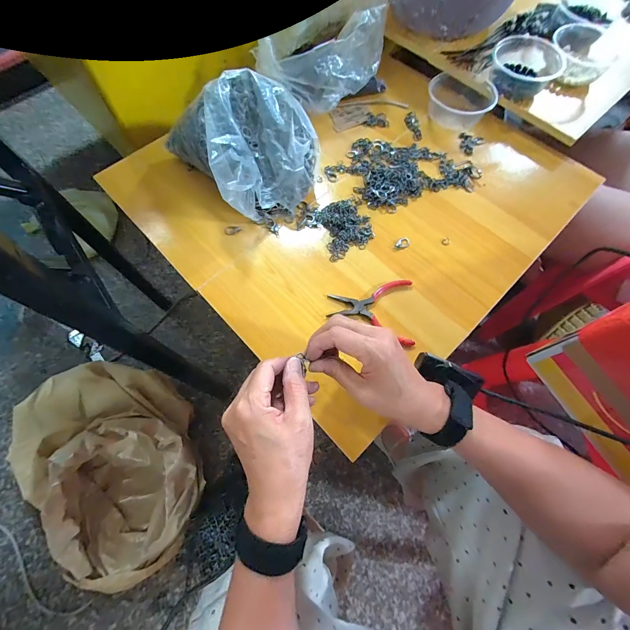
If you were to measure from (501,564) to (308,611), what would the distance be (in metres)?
0.22

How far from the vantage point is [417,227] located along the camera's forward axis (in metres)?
0.47

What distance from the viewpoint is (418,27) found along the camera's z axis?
2.005 ft

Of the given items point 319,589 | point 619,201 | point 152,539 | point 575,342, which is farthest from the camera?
point 152,539

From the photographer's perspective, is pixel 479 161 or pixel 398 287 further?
pixel 479 161

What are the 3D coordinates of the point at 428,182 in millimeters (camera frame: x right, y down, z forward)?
(182, -213, 496)

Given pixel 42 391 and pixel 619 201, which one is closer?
pixel 619 201

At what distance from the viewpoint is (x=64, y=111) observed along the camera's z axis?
1.35 metres

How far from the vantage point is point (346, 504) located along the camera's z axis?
75.3 cm

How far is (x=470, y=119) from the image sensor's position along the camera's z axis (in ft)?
1.78

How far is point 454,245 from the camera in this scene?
1.470 ft

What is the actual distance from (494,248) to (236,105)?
0.42 meters

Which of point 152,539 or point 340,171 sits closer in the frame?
point 340,171

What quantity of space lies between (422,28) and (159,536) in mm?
1195

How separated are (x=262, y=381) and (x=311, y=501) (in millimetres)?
630

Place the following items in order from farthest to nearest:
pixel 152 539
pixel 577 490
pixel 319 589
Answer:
pixel 152 539 → pixel 319 589 → pixel 577 490

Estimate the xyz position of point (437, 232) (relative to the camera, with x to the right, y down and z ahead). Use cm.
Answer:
(18.4, -12.3, 46.2)

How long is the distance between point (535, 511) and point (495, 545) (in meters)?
0.12

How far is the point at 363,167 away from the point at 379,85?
0.21 m

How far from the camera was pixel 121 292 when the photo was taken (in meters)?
0.91

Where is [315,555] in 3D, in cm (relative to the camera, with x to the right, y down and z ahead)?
(0.1, 31.3, 40.3)

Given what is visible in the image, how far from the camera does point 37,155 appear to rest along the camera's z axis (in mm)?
1216

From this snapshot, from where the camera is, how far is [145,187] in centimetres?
50.5
